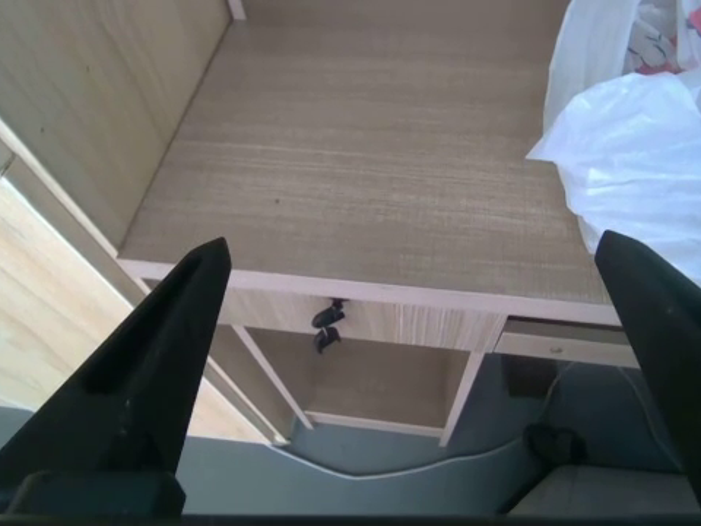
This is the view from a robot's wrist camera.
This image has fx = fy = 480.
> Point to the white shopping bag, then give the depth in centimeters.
(690, 161), 25 cm
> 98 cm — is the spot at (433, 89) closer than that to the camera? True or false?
True
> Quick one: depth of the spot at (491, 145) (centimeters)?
39 cm
